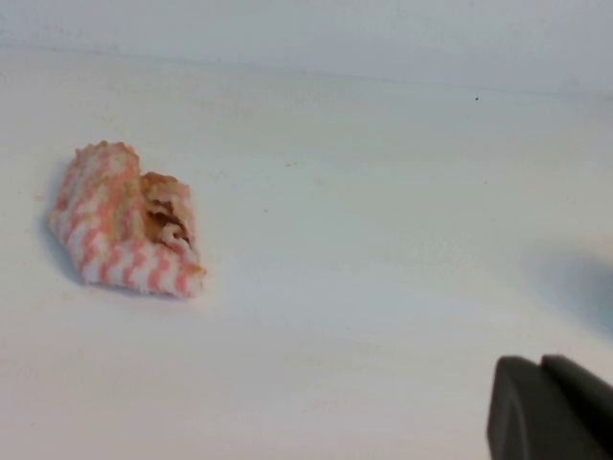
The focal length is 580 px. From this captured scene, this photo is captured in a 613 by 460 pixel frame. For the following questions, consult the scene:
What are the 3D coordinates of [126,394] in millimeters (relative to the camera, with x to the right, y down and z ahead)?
(-83, 76, 282)

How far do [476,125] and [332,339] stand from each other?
30.3 centimetres

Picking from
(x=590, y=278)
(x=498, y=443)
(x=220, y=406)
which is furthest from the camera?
(x=590, y=278)

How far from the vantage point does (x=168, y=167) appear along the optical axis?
42.7 cm

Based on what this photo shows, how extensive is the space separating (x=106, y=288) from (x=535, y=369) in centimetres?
27.1

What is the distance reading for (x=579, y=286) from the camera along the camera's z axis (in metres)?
0.39

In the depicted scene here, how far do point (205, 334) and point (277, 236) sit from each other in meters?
0.09

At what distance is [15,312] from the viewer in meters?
0.31

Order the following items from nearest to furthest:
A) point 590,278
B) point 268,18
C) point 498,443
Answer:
point 498,443 → point 590,278 → point 268,18

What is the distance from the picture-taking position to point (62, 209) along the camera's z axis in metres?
0.36

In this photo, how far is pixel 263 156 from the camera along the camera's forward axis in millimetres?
454

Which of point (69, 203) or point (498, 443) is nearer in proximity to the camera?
point (498, 443)

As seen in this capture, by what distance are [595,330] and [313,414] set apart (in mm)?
189

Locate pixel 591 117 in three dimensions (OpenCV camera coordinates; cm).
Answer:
(29.0, -11.8, 57.9)

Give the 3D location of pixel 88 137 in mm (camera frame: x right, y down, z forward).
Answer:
(-159, -75, 441)

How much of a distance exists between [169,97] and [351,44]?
0.606 ft

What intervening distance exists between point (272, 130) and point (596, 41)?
1.139 ft

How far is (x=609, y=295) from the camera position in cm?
38.2

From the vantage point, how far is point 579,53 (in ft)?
1.92

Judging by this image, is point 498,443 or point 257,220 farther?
point 257,220

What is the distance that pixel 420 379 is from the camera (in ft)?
1.02

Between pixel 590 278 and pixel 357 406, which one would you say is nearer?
pixel 357 406

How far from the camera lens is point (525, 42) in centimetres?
57.3
